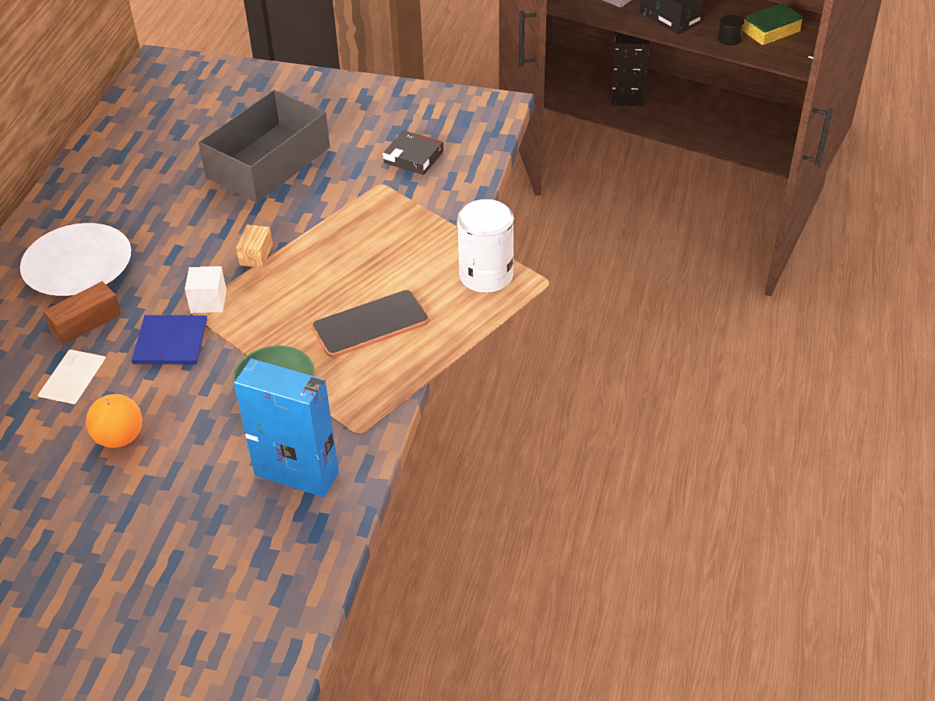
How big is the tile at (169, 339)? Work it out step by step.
Real span: about 8.6 cm
Edge pixels: (137, 339), (202, 339)
Apparent span = 202 - 137 = 65 px
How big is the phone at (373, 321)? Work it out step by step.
Real span: about 14.5 cm
Edge pixels: (319, 340), (420, 305)
Apparent span = sqrt((420 - 319)^2 + (340 - 305)^2) = 107 px
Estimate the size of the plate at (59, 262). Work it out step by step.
Real span: about 15.2 cm
Edge pixels: (21, 276), (128, 240)
Apparent span = sqrt((128 - 21)^2 + (276 - 240)^2) = 113 px
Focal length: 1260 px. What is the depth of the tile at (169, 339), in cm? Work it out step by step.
Depth = focal length * real span / apparent span = 1260 * 8.6 / 65 = 166.7 cm
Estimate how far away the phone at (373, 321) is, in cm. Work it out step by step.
Depth = focal length * real span / apparent span = 1260 * 14.5 / 107 = 170.7 cm
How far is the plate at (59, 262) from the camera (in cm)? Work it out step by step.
Depth = focal length * real span / apparent span = 1260 * 15.2 / 113 = 169.5 cm
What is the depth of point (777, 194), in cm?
287.1
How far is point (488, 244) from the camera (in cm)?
166.0
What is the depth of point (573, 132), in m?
3.049
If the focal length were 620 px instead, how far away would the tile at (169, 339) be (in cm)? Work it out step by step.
Depth = focal length * real span / apparent span = 620 * 8.6 / 65 = 82.0 cm
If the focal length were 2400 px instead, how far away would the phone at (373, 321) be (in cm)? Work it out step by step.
Depth = focal length * real span / apparent span = 2400 * 14.5 / 107 = 325.2 cm
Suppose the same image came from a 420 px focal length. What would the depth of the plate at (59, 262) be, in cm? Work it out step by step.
Depth = focal length * real span / apparent span = 420 * 15.2 / 113 = 56.5 cm
